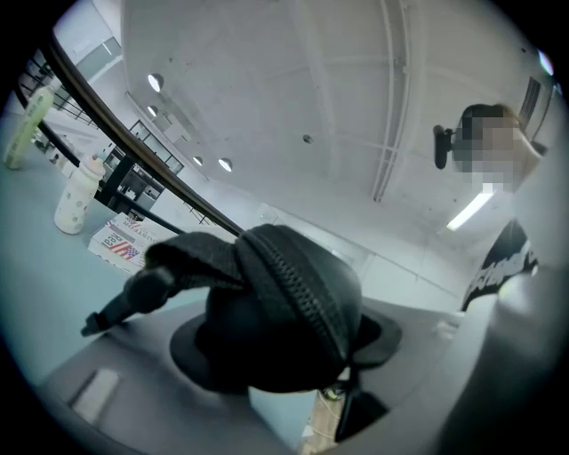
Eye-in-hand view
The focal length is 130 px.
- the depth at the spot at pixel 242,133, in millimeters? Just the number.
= 3657
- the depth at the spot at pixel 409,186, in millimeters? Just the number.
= 2200
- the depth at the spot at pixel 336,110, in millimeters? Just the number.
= 1949
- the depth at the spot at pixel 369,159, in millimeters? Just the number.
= 2423
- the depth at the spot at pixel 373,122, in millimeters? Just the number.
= 1730
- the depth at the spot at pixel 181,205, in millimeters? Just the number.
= 5342
